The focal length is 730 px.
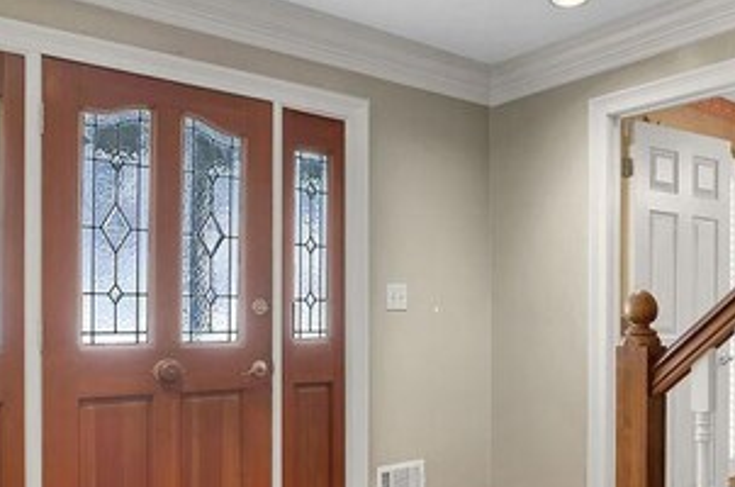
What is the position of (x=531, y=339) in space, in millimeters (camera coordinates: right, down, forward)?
(825, 492, 3578)

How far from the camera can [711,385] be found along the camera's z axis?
1795 mm

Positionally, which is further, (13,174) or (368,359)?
(368,359)

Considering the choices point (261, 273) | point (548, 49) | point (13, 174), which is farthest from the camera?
point (548, 49)

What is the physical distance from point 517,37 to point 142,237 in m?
1.91

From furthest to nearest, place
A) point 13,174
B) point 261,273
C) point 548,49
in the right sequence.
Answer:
point 548,49, point 261,273, point 13,174

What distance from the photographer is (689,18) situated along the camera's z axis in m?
3.03

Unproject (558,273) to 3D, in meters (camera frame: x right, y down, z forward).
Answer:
(0.92, 0.16, 3.48)

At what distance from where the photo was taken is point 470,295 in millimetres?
3745

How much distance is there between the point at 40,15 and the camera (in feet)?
8.63

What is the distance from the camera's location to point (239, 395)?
2.90 metres

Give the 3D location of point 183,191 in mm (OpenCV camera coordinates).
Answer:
(-696, -183, 2834)

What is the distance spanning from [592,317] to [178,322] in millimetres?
1832

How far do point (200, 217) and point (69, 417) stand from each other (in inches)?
34.8

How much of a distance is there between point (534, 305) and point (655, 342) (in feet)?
5.58

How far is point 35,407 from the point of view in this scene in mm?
2448

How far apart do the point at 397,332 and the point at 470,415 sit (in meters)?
0.65

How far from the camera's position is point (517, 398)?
11.9ft

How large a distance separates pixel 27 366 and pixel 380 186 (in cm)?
171

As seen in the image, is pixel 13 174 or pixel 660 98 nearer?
pixel 13 174

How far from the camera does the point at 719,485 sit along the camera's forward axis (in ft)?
11.6

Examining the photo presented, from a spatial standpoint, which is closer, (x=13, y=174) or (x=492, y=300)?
(x=13, y=174)

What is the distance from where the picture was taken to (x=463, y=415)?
364cm
